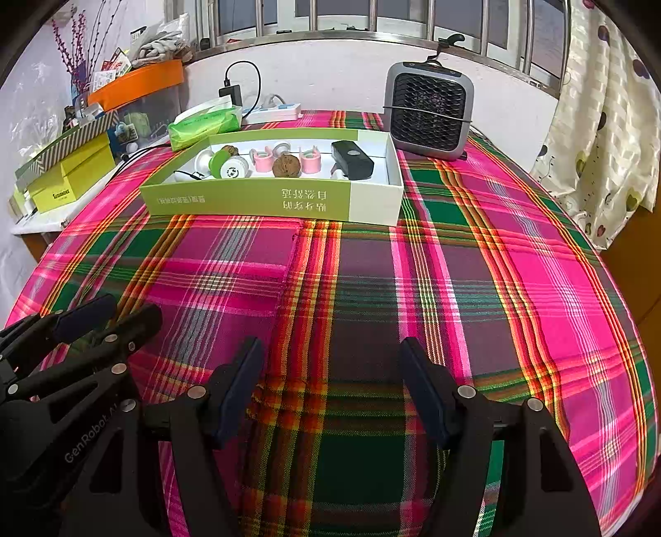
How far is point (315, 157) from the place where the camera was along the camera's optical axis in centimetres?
24.1

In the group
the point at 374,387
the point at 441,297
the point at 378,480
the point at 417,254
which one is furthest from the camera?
the point at 417,254

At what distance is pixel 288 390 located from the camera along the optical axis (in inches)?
4.29

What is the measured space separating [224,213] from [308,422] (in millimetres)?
176

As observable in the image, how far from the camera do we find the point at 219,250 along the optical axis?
0.574 ft

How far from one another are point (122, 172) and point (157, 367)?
44.3 centimetres

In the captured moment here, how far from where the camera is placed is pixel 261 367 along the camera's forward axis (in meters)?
0.105

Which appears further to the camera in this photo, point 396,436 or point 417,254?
point 417,254

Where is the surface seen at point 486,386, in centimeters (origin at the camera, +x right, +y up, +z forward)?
(8.2, -5.7, 10.5)

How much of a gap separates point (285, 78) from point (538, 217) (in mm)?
615

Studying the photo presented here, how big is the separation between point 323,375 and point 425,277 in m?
0.091

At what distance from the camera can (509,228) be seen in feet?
0.651

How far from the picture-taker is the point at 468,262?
0.547 feet

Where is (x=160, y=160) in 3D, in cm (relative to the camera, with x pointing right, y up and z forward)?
(-28.9, 19.9, 33.2)

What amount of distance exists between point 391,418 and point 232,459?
7.4 cm

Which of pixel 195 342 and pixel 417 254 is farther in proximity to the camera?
pixel 417 254

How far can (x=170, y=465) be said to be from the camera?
7.8cm

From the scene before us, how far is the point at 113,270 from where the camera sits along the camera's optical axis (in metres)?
0.162

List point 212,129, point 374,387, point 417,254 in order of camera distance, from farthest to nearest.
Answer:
point 212,129, point 417,254, point 374,387

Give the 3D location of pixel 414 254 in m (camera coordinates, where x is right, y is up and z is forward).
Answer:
(0.060, 0.016, 0.171)

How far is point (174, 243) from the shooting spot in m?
0.182

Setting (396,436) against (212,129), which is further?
(212,129)

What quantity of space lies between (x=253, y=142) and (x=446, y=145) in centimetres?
25.1
